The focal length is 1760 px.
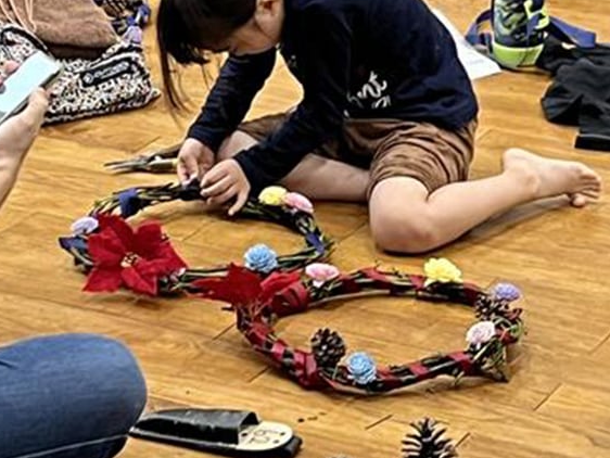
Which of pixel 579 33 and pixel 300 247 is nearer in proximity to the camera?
pixel 300 247

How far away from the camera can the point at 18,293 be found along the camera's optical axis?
2341 mm

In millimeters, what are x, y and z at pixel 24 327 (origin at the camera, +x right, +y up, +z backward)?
(-358, -125, -2251)

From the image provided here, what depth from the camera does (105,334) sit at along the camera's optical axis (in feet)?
7.33

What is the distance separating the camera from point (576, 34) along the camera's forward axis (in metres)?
3.18

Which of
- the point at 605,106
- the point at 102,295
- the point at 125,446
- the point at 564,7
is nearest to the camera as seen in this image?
the point at 125,446

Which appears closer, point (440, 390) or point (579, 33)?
point (440, 390)

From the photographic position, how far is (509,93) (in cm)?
300

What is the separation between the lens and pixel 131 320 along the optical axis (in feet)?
7.45

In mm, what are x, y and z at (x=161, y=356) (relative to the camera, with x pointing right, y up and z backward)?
(-178, -158, -2182)

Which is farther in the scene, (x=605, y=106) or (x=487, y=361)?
(x=605, y=106)

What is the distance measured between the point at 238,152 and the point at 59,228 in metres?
0.29

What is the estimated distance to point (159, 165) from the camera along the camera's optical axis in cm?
271

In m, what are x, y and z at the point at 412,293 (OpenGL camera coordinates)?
(0.14, -0.08, -2.32)

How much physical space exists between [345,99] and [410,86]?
121 mm

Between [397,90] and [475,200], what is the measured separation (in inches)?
8.8

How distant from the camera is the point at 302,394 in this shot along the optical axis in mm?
2095

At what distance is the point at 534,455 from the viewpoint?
196 cm

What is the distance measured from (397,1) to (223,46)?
0.27m

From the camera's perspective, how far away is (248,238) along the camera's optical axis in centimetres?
250

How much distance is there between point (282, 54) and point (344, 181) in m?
0.21

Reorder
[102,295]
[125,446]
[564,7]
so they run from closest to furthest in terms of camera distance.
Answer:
[125,446] < [102,295] < [564,7]

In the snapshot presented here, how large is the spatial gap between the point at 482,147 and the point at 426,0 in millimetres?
716
